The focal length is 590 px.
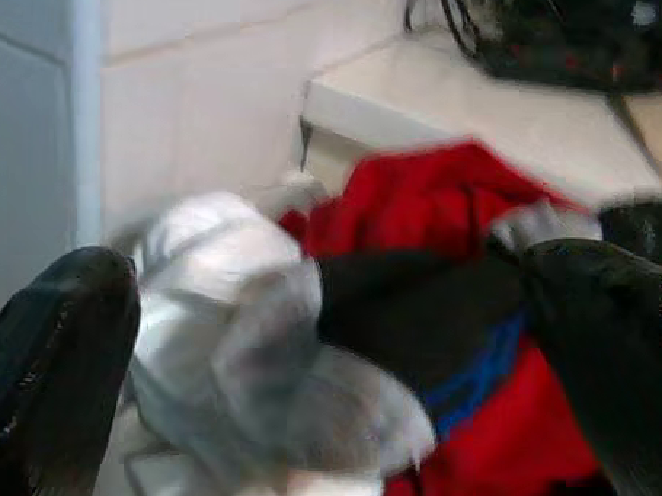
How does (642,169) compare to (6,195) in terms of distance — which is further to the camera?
(642,169)

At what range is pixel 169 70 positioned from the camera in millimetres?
272

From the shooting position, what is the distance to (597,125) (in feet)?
1.77

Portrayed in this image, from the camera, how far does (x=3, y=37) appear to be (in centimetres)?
23.2

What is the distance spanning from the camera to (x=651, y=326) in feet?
0.24

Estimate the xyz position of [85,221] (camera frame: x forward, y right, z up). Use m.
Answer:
(0.271, -0.116, 0.012)

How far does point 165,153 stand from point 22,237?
0.269 feet

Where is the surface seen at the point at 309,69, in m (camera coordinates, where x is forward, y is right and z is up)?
(0.407, -0.016, 0.125)

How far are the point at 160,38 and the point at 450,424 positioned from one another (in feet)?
0.66

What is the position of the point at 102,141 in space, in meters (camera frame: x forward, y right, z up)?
(0.255, -0.102, 0.048)

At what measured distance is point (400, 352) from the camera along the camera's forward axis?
161mm

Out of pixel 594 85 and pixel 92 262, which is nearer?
pixel 92 262

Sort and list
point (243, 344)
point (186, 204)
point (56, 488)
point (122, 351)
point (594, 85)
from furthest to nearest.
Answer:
point (594, 85) > point (186, 204) > point (243, 344) > point (122, 351) > point (56, 488)

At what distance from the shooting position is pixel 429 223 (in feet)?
0.74

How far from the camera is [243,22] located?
1.013 ft

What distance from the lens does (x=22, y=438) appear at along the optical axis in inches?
2.33

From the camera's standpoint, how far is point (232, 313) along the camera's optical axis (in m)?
0.19

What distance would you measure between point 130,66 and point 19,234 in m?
0.10

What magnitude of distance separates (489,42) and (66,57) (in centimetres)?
48.9

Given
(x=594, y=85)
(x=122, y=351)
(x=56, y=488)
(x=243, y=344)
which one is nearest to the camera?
(x=56, y=488)

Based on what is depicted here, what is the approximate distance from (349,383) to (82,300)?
9.9 centimetres

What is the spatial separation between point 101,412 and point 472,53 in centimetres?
58.1

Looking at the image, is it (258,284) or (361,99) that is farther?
(361,99)
